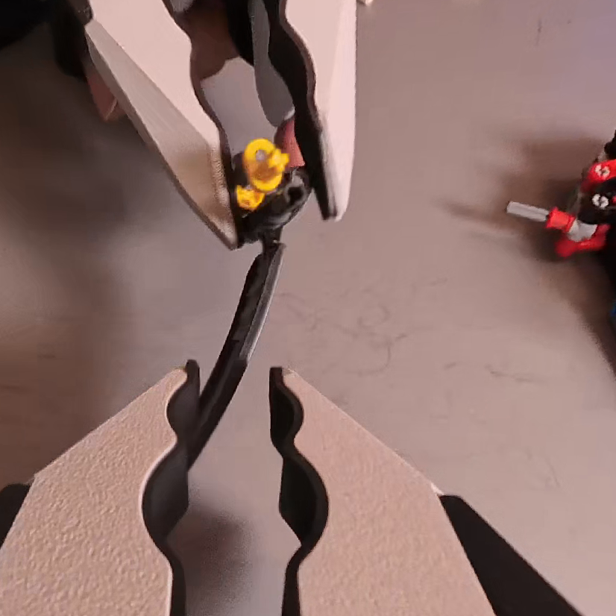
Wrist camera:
Operator: In terms of distance from the camera, by what margin does the spot at pixel [112, 254] exceed the spot at pixel [426, 467]? I need it in centimeters.
Robot: Around 3.5 centimetres, I think.
Operator: From the camera's point of view, is the spot at pixel [42, 432] or the spot at pixel [384, 163] farther away?
Robot: I'd go with the spot at pixel [384, 163].
Operator: Is it the case that the spot at pixel [391, 423] is closer to the camera than the spot at pixel [48, 529]?
Robot: no
Operator: the spot at pixel [292, 418] further than 6 centimetres from cam
Robot: yes
Operator: Checking: how far is the spot at pixel [42, 432] from the spot at pixel [292, 418]? I need it in centimeters.
Robot: The distance is about 10.1 centimetres.
Operator: How much is the distance from the spot at pixel [384, 163] to the spot at pixel [391, 423]? I need it in centimeters.
Robot: Best guess: 12.1 centimetres.
